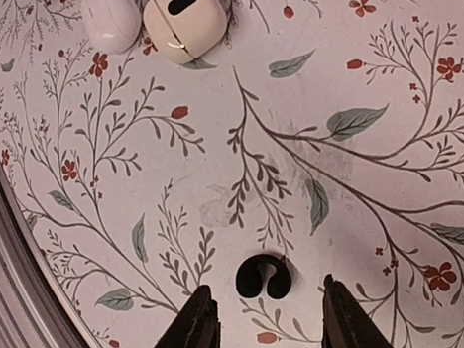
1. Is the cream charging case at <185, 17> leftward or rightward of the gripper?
left
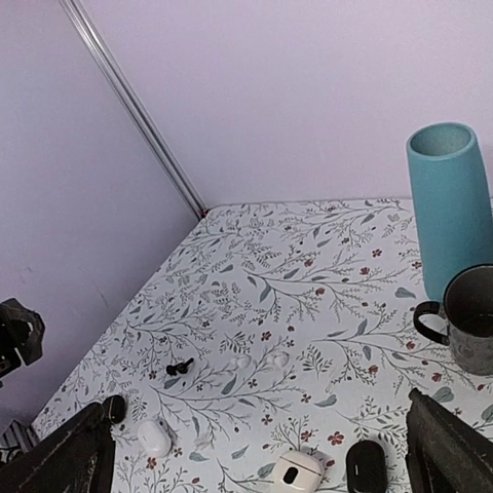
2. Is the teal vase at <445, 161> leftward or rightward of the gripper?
right
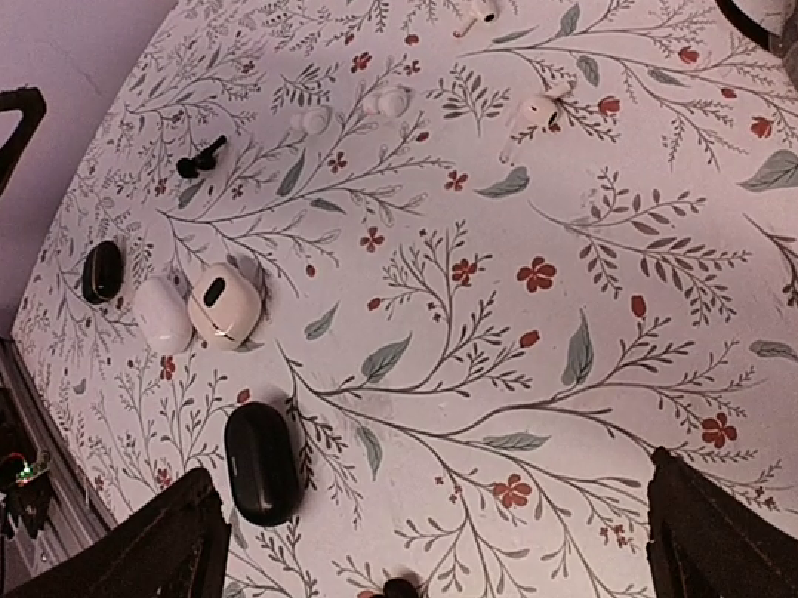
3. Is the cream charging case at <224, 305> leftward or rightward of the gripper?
left
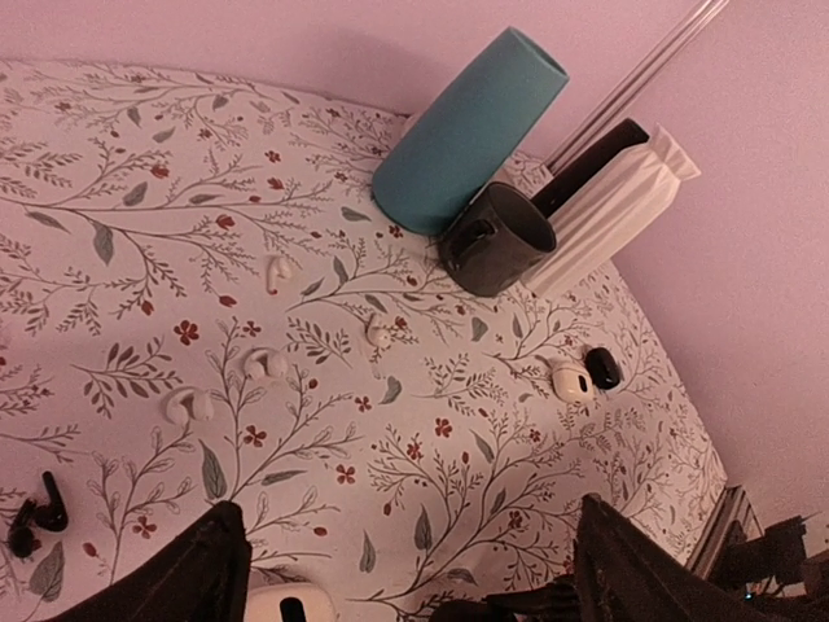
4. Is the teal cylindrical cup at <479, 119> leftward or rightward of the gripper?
right
